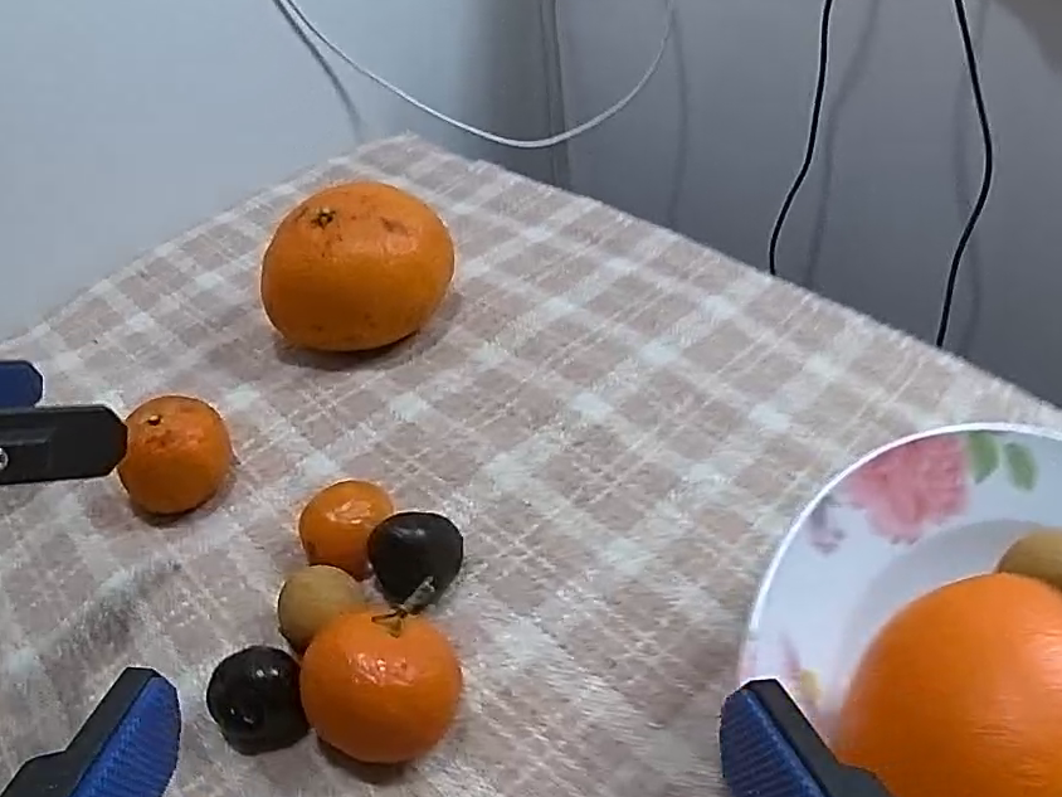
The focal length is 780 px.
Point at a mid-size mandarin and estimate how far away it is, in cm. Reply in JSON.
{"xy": [175, 452], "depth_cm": 23.3}
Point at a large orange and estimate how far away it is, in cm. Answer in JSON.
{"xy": [356, 265], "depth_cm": 26.3}
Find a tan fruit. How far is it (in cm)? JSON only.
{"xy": [318, 602], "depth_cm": 19.3}
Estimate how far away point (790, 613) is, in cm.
16.0
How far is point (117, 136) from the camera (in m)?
0.347
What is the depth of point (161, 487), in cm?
23.5
